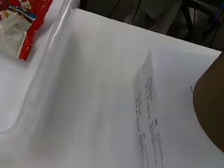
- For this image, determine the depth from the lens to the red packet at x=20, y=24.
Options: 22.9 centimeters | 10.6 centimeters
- 22.9 centimeters
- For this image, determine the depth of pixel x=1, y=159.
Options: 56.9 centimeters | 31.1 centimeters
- 31.1 centimeters
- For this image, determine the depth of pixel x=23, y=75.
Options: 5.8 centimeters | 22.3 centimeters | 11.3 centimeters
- 22.3 centimeters
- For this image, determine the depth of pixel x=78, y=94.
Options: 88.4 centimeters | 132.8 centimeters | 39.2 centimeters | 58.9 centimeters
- 39.2 centimeters
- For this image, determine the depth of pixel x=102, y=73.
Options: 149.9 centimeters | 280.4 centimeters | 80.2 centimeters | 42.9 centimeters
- 42.9 centimeters
